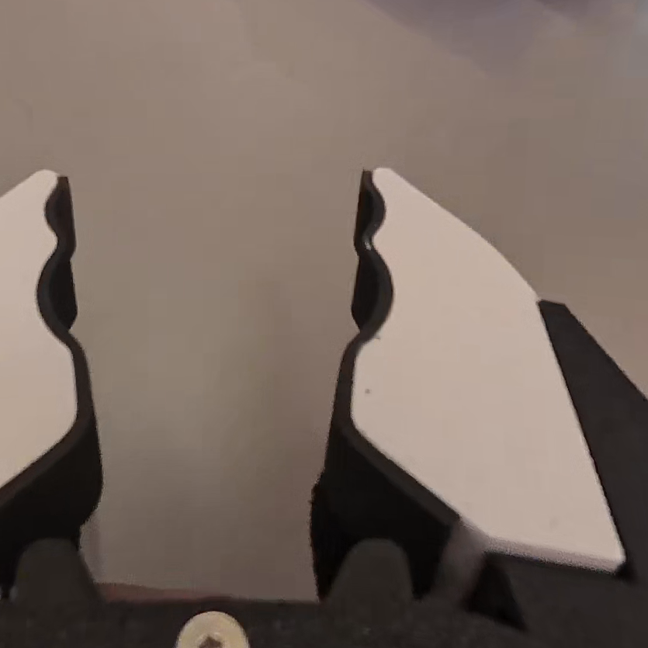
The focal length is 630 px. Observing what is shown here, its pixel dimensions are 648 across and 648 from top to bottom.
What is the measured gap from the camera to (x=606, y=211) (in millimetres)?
295

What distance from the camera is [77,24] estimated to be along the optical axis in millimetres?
298

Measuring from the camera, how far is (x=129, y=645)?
0.053 meters

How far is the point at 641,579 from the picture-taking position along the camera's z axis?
6.8 centimetres

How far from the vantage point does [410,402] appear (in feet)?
0.263

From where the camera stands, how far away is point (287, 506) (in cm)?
20.3

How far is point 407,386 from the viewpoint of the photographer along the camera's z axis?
0.082 meters
